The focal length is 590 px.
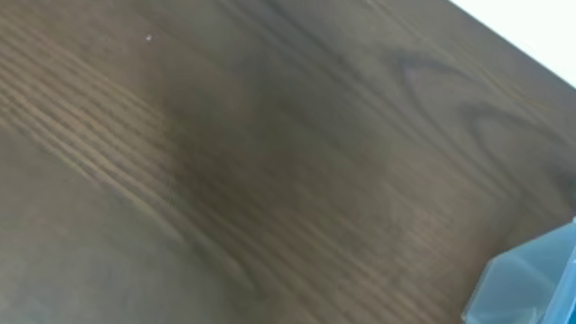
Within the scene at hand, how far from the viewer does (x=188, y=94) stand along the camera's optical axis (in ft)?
1.57

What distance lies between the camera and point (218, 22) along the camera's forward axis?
0.51 m

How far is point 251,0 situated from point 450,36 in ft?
0.65

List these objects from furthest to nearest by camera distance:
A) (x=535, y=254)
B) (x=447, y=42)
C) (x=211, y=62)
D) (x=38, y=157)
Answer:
(x=447, y=42) > (x=211, y=62) > (x=535, y=254) > (x=38, y=157)

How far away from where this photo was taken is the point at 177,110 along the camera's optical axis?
1.541 ft

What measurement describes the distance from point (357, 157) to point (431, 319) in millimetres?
146

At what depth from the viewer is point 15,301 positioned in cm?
38.4

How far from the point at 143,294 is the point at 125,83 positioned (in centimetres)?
16.9

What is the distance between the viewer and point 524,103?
1.935 feet

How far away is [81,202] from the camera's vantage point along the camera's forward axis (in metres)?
0.42

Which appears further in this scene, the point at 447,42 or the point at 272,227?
the point at 447,42

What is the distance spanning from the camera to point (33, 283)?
392 millimetres

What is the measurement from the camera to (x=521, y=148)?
1.871 feet

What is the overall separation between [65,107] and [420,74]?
0.32 metres

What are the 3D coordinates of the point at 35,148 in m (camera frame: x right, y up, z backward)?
(-0.190, 0.010, -0.422)

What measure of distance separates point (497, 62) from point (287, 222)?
280 mm

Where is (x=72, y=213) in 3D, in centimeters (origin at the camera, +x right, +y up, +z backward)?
(-15.9, -3.8, -41.6)

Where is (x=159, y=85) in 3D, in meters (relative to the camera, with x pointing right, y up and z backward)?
(-0.106, 0.062, -0.472)

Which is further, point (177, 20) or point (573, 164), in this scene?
point (573, 164)

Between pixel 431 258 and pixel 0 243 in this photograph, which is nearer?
pixel 0 243

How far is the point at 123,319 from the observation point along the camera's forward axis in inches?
15.90

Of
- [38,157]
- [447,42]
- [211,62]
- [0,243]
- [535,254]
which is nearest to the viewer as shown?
[0,243]
